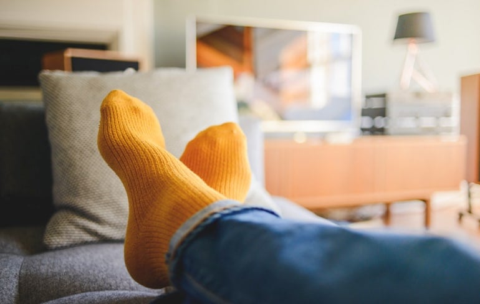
Prompt: What's the distance from my viewpoint to the flat screen television (metres)? Digits only.
Response: 3.15

Prompt: What is the direct line distance between the flat screen television at x=285, y=69 and the table lamp at x=414, y=37 (metres)? Digits only.
Response: 0.68

Prompt: Could you check if the table lamp is closer to the camera than 4 m? Write 1 for yes and 0 for no.
Response: 1

Prompt: Pixel x=296, y=112 — depth (metres)? Digits only.
Response: 3.20

Prompt: Depth check: which is nearer the camera, pixel x=89, y=122 or pixel x=252, y=73?
Response: pixel x=89, y=122

Prompt: What is the distance between the camera and pixel x=167, y=28 (metres)? Digits only.
Response: 3.09

Prompt: How much is the distance from pixel x=252, y=73 to pixel x=89, y=122 (metres)? Digits only.
Response: 1.50

